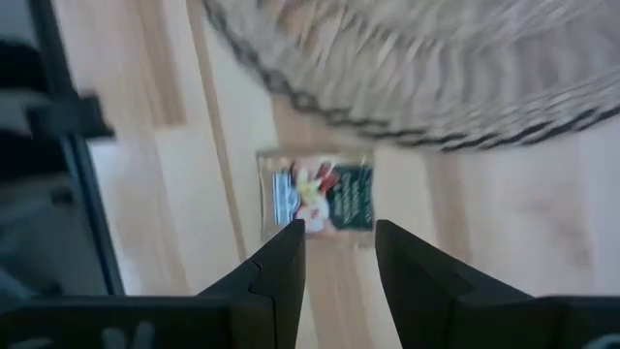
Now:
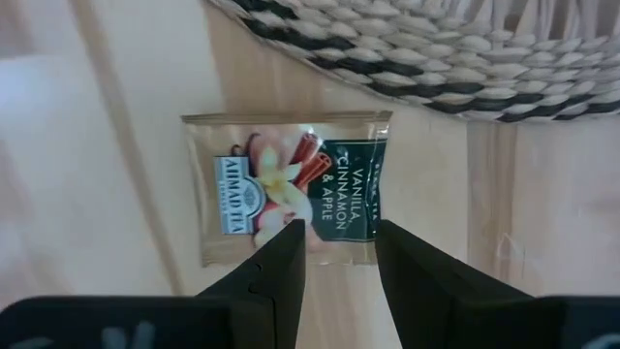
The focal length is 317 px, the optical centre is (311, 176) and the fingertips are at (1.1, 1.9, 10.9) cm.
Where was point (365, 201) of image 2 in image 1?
[360, 203]
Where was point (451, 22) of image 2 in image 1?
[404, 96]
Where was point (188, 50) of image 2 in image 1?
[261, 117]
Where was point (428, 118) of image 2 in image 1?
[397, 151]
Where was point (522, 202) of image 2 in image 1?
[470, 204]
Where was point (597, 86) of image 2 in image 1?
[497, 129]
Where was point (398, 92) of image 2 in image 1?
[376, 137]
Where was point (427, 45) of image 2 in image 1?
[390, 109]
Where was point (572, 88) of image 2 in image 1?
[482, 130]
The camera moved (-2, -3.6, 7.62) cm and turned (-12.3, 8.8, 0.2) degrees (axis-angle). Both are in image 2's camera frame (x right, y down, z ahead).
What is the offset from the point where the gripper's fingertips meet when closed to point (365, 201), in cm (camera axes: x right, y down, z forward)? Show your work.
Match in image 1: (360, 203)
Lens distortion: small
Without the rotation = (360, 203) rotated by (12.3, -8.8, -0.2) degrees = (311, 135)
Disparity in y = 135 - 201 = -66 px
Pixels from centre = 135 - 176 = -41 px
Depth = (focal length * move down - pixels from centre * move ahead) / disparity = (317 * (-3.6) - (-41) * 7.62) / (-66) = (-1141.2 - (-312.42)) / (-66) = -828.78 / (-66) = 12.6 cm
Right of the camera = (x - centre x) * depth / focal length = (365 - 311) * 12.6 / 317 = 2.1 cm
Down from the camera = (y - centre y) * depth / focal length = (201 - 176) * 12.6 / 317 = 1.0 cm
From the fingertips = (right, down, depth) - fingertips = (2.1, 1.0, 12.6) - (1.1, 1.9, 10.9) = (1.0, -0.9, 1.7) cm
Between the fingers? no
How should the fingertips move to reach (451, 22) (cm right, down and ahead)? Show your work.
Match in image 1: (404, 96)
Lens distortion: small
Without the rotation = (404, 96) rotated by (12.3, -8.8, -0.2) degrees = (358, 22)
Disparity in x = 358 - 451 = -93 px
Pixels from centre = 358 - 311 = 47 px
Depth = (focal length * move right - pixels from centre * move ahead) / disparity = (317 * (-2) - 47 * 7.62) / (-93) = (-634 - 358.14) / (-93) = -992.14 / (-93) = 10.7 cm
Right of the camera = (x - centre x) * depth / focal length = (451 - 311) * 10.7 / 317 = 4.7 cm
Down from the camera = (y - centre y) * depth / focal length = (22 - 176) * 10.7 / 317 = -5.2 cm
From the fingertips = (right, down, depth) - fingertips = (4.7, -5.2, 10.7) - (1.1, 1.9, 10.9) = (3.6, -7.1, -0.2) cm
Between the fingers? no
